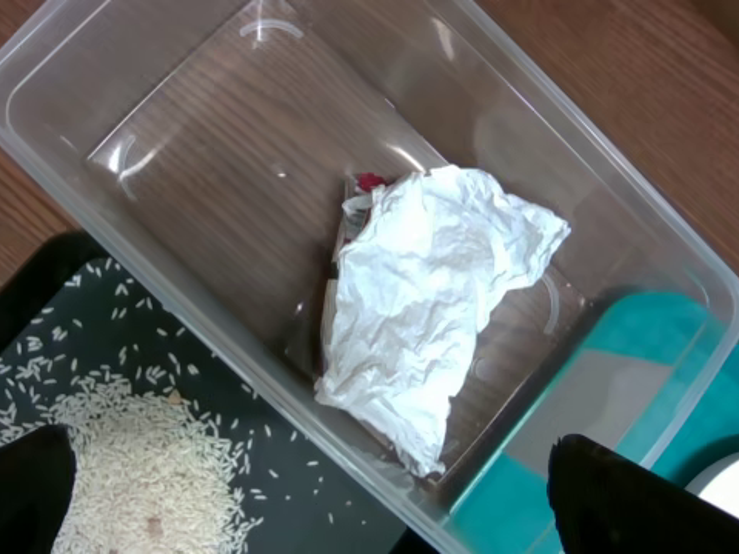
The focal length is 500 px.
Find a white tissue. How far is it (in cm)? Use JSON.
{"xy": [454, 245], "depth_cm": 27.5}
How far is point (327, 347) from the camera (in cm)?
23.7
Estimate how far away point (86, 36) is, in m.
0.215
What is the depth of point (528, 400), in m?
0.310
